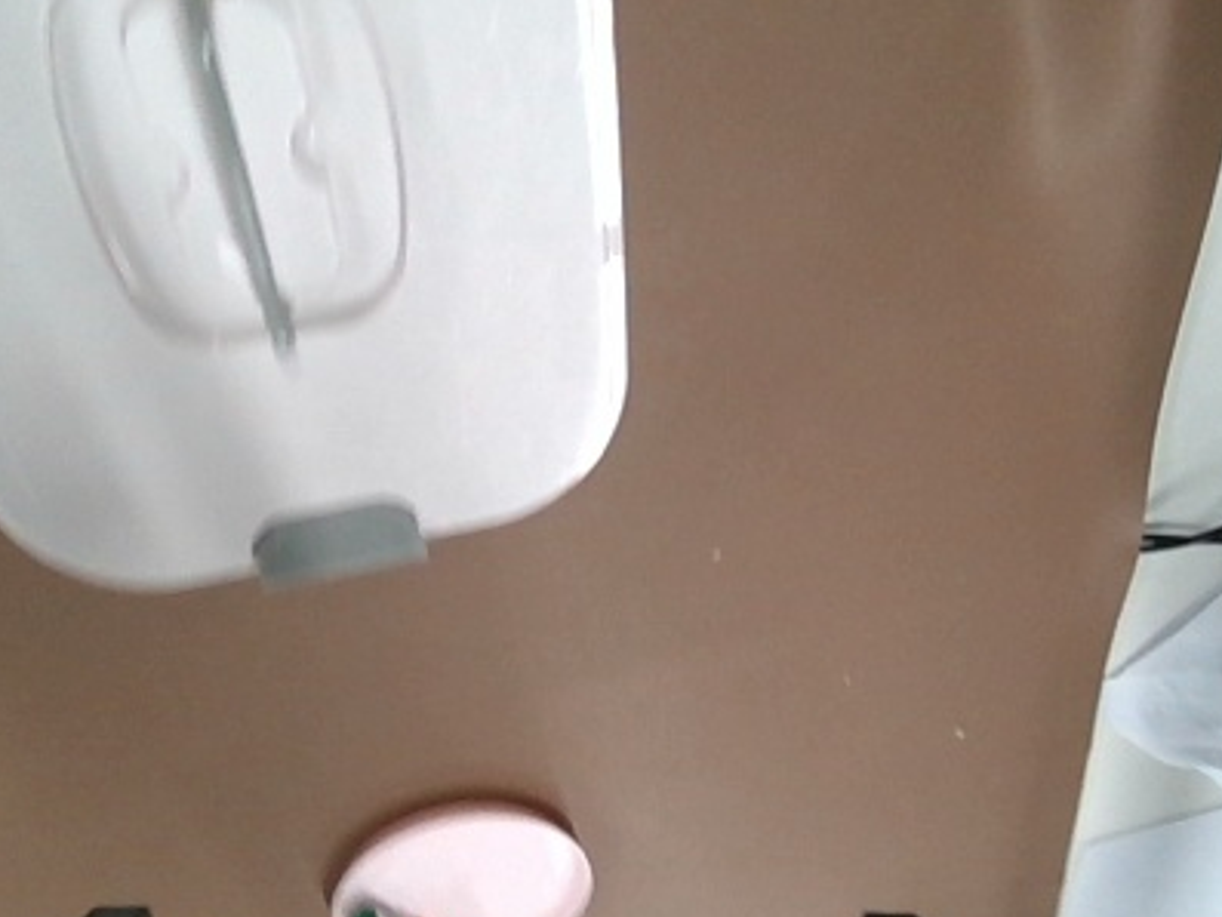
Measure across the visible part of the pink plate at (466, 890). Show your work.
Physical size ≈ 18.5 cm
Opposite edges: (333, 892), (592, 892)
Size in pixels = 592 − 333 = 259 px
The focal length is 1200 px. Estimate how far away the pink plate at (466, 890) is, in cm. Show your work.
Depth = focal length × physical size ÷ size in pixels = 1200 × 18.5 ÷ 259 = 85.7 cm
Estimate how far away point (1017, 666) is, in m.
0.844
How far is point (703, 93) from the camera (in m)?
0.538
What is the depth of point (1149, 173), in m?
0.616
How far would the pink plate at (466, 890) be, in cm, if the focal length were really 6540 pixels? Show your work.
Depth = focal length × physical size ÷ size in pixels = 6540 × 18.5 ÷ 259 = 467.1 cm
